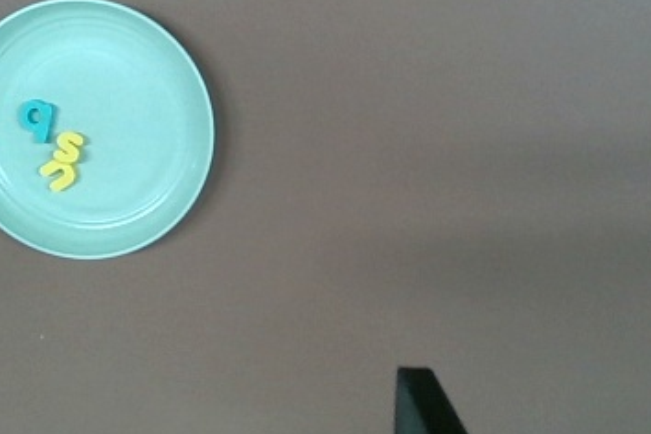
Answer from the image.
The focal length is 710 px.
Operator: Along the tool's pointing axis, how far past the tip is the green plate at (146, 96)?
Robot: 38.8 cm.
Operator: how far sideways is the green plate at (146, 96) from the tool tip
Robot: 5.7 cm left.
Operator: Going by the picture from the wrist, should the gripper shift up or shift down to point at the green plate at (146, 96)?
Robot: Up.
